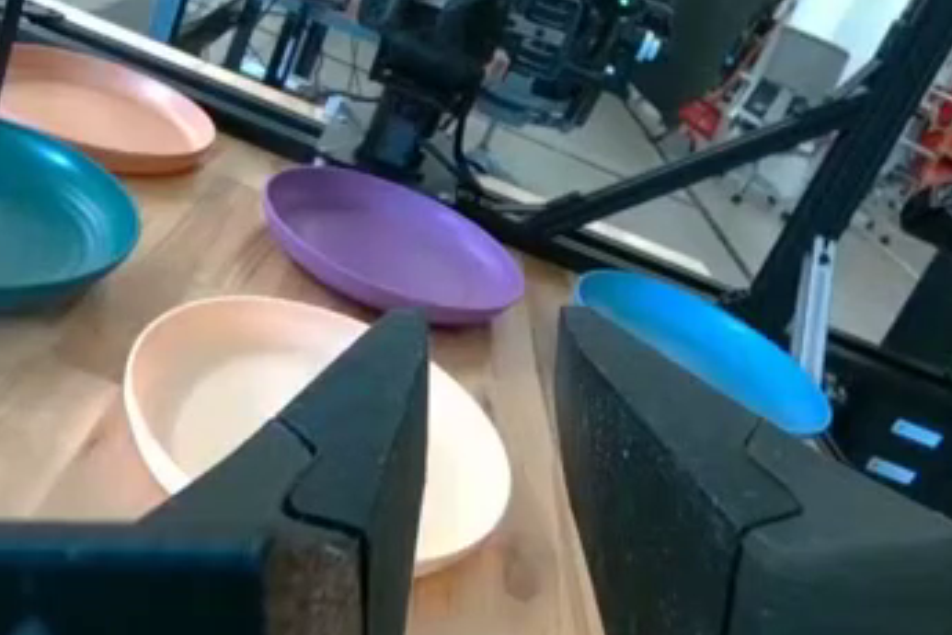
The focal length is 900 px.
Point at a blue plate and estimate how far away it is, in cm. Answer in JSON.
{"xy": [699, 335], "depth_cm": 71.5}
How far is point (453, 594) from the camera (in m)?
0.368
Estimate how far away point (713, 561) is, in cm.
6.3
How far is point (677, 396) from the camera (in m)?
0.080
